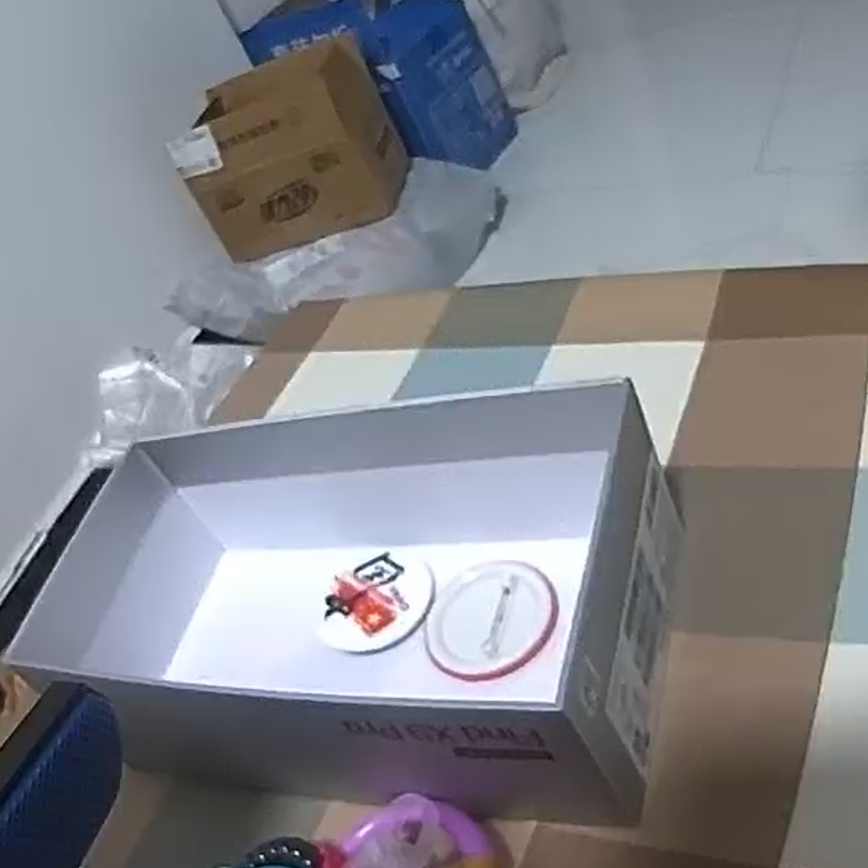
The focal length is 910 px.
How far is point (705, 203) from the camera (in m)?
1.166
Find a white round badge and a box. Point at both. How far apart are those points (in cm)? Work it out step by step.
White round badge: at (490, 625), depth ~ 26.4 cm
Box: at (188, 585), depth ~ 31.6 cm
Offset across the image ~ 11.2 cm
Depth offset = 31.6 - 26.4 = 5.2 cm
Straight-line distance = sqrt(offset across the image**2 + depth offset**2) = sqrt(11.2**2 + 5.2**2) = 12.3 cm
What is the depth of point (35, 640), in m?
0.250
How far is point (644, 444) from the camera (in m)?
0.233
